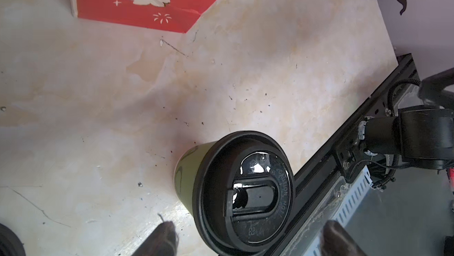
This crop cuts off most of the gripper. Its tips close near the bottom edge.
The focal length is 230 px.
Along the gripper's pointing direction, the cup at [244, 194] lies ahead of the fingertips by 0.056 meters.
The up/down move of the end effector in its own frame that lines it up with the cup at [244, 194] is 0.036 meters down.
